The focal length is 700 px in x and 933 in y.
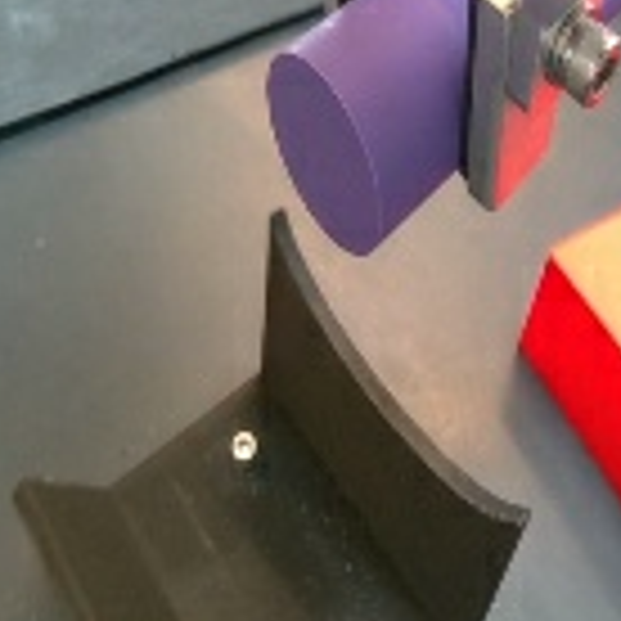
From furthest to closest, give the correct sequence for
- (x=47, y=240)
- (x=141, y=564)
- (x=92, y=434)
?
(x=47, y=240) > (x=92, y=434) > (x=141, y=564)

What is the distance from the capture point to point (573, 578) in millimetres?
277

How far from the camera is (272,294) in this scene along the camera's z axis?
0.276m

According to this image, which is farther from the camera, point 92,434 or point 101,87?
point 101,87

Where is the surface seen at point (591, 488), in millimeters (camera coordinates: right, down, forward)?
(122, 58, 299)

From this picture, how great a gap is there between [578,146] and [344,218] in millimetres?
331

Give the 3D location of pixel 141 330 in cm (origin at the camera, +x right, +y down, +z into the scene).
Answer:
(-7.3, 0.6, 32.2)

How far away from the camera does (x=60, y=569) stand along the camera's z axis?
0.227m

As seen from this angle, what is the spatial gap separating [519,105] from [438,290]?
230 millimetres

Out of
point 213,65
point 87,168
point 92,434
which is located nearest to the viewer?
point 92,434

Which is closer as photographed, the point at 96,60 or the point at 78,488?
the point at 78,488

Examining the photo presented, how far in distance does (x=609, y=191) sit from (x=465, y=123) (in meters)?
0.309

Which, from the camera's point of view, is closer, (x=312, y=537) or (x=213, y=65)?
(x=312, y=537)

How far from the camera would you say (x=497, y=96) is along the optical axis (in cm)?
12.3

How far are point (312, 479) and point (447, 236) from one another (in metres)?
0.138

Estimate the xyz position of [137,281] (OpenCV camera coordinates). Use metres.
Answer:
(-0.079, -0.011, 0.336)

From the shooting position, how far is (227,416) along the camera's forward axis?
29.5cm

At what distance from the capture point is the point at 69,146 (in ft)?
1.241

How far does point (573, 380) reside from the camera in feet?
1.003

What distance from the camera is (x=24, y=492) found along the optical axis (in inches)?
9.42

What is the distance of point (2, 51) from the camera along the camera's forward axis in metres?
0.370

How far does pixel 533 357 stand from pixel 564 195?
0.106 meters

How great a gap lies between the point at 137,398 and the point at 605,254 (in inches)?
8.17
